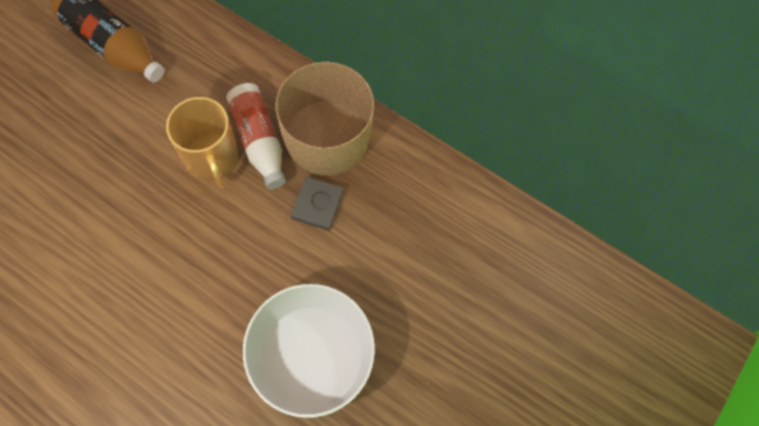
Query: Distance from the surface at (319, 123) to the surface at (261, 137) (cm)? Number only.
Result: 10.8
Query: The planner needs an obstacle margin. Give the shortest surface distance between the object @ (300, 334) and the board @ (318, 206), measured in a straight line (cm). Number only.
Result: 10.7
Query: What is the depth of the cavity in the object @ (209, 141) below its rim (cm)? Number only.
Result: 10.6
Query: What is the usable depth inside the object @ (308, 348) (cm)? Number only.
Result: 7.2
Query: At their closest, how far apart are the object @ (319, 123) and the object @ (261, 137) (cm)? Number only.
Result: 0.8
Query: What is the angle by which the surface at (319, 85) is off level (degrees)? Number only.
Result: 87
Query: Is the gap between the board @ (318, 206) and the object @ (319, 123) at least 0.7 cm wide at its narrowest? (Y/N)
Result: Y
